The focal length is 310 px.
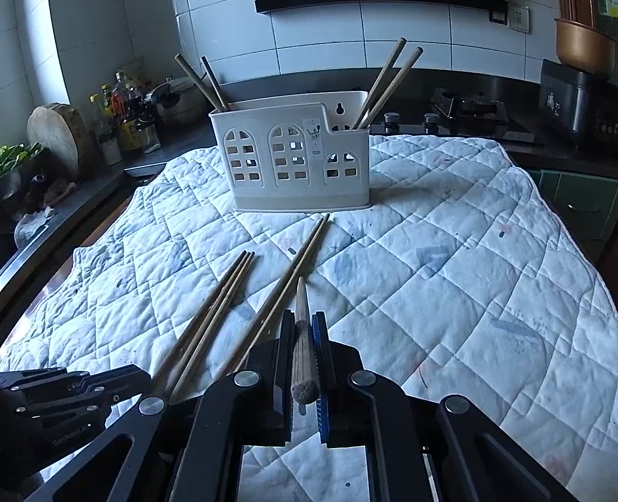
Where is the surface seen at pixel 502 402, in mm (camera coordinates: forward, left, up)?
(172, -144, -113)

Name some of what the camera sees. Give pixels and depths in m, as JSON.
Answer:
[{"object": "white wall tiles", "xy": [325, 31], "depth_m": 0.895}, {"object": "dark countertop", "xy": [524, 149], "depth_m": 0.576}]

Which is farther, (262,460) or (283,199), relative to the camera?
(283,199)

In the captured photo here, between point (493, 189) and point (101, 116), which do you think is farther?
point (101, 116)

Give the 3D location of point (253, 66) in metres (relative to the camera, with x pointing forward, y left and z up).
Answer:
(1.013, 0.212, 0.718)

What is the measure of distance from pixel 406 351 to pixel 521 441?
0.400 ft

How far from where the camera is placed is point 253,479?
0.156 meters

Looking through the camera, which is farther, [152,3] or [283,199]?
[152,3]

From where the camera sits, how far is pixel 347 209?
39.3cm

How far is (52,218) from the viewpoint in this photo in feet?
1.928

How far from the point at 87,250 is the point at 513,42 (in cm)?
142.0

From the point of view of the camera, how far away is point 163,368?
22.8cm

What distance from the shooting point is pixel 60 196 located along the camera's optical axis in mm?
672

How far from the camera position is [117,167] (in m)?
0.795

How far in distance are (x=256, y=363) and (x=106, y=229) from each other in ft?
1.697

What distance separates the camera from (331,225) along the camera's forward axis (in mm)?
369

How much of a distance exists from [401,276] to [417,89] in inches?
37.63

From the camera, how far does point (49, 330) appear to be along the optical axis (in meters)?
0.270
